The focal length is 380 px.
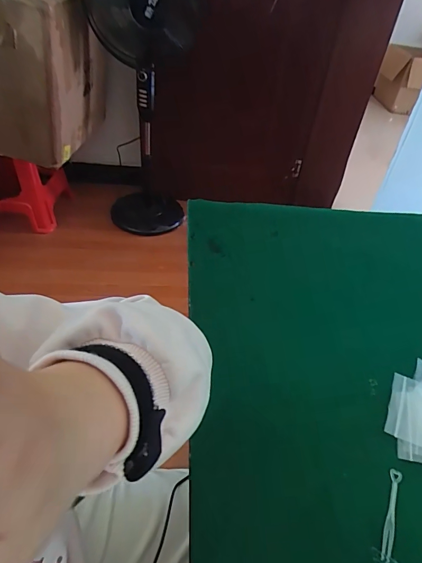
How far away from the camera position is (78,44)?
4.420ft

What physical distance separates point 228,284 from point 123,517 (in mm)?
412

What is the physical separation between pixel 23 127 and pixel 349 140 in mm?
1625

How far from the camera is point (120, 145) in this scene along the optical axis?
1.89 metres

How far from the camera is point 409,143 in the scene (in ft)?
3.48

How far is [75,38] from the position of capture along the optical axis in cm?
131.8

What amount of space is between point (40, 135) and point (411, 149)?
1.24m

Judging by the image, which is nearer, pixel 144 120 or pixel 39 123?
pixel 39 123

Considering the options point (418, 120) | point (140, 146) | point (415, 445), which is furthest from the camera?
point (140, 146)

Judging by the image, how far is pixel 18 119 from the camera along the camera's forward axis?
1355 mm

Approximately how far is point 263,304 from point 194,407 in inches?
21.46

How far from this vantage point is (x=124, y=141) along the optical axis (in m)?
1.86

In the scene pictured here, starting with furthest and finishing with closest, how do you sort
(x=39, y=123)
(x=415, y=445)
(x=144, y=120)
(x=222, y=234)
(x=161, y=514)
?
(x=144, y=120)
(x=39, y=123)
(x=222, y=234)
(x=161, y=514)
(x=415, y=445)

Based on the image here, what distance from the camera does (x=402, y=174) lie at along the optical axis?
3.777 ft

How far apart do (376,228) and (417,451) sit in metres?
0.47

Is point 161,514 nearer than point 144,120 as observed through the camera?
Yes

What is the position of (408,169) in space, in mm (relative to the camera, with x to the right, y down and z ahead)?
(629, -354, 1135)

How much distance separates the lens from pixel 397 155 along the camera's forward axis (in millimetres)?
1108

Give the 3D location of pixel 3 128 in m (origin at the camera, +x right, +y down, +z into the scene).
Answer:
(-0.709, -0.530, 1.386)

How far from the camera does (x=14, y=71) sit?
1246 mm

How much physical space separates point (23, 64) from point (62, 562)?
1375mm

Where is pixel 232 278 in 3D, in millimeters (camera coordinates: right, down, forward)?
(46, -6, 726)

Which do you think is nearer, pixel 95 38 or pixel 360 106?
pixel 95 38
